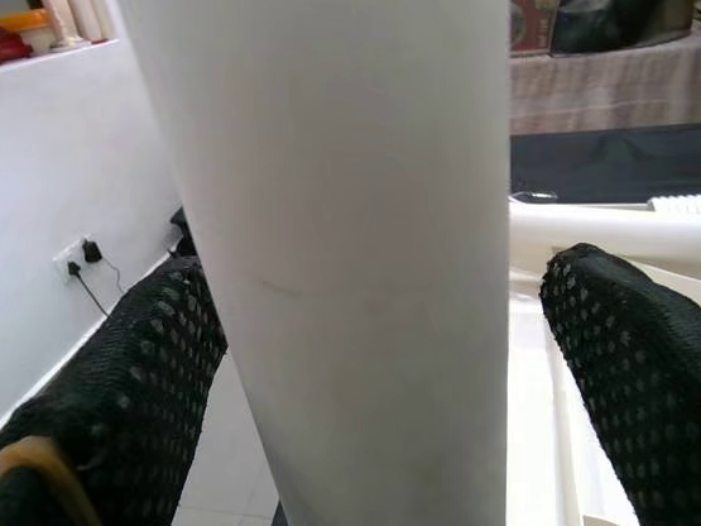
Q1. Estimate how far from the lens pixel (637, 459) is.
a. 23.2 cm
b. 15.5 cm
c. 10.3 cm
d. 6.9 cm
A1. d

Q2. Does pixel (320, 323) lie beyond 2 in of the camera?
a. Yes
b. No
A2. a

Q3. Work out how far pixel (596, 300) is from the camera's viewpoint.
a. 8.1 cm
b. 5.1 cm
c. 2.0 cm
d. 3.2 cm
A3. a

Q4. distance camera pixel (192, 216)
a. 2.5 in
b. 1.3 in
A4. a

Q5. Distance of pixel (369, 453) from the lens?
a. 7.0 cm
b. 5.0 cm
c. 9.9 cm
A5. a

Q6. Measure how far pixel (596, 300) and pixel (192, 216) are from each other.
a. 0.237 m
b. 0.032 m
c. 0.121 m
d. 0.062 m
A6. d

